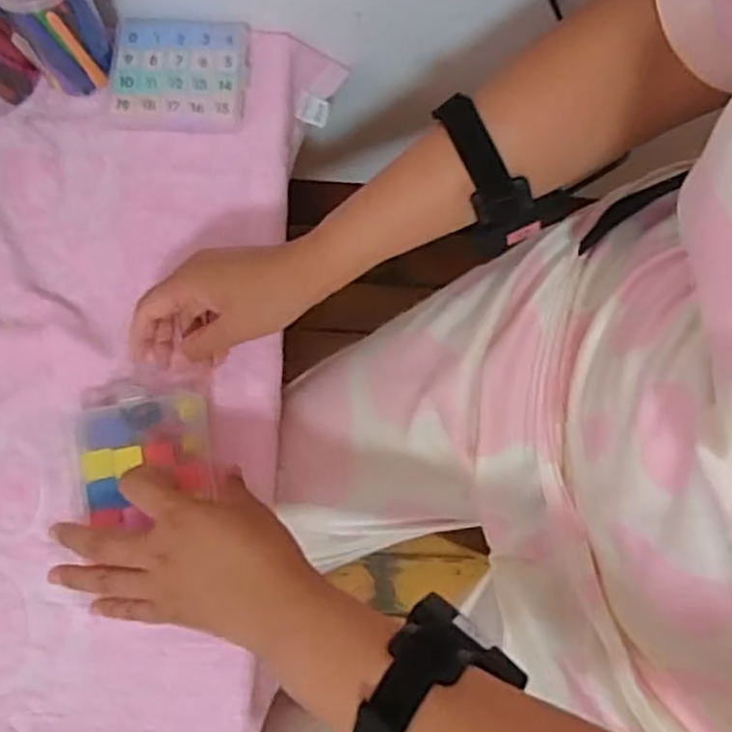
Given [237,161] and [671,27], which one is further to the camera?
[237,161]

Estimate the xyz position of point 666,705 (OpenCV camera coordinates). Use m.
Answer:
(0.172, 0.191, 0.454)

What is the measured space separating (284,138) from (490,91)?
0.794ft

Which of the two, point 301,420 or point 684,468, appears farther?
point 301,420

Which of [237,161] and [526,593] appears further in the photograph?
[237,161]

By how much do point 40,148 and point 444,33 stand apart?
35.5cm

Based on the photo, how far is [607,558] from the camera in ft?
1.442

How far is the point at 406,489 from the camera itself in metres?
0.563

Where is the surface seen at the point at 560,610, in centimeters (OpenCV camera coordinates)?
(12.4, 15.4, 50.1)

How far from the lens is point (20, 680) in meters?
0.538

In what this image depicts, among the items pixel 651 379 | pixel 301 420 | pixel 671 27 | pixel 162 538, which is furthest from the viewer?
pixel 301 420

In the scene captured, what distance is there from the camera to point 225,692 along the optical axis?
0.542 meters

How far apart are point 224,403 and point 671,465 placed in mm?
321

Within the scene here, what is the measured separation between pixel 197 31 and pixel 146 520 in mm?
401

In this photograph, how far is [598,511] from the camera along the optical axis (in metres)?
0.433

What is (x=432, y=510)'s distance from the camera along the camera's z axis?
1.907 feet

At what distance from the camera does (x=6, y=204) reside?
0.587m

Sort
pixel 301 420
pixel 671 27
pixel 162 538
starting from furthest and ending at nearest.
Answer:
pixel 301 420, pixel 162 538, pixel 671 27

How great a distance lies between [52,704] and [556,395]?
40.3 centimetres

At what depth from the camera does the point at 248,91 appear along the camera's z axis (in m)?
0.610

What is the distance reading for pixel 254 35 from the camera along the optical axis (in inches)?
23.96

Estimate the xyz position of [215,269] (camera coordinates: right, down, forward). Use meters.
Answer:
(-0.098, -0.065, 0.476)

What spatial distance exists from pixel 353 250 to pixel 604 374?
16.9cm
